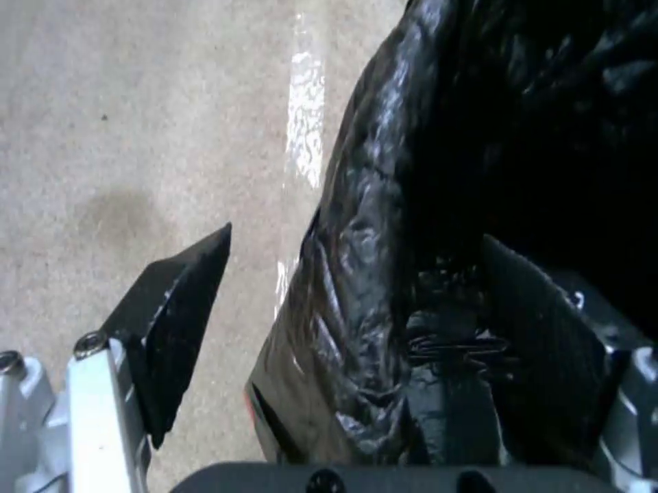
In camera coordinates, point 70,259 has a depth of 328 mm.
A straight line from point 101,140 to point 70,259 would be 103 mm long.
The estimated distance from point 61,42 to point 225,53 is 184 mm.
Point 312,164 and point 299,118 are 50 mm apart.
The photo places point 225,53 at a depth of 419 mm.
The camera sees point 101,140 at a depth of 363 mm.
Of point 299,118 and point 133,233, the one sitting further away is point 299,118.
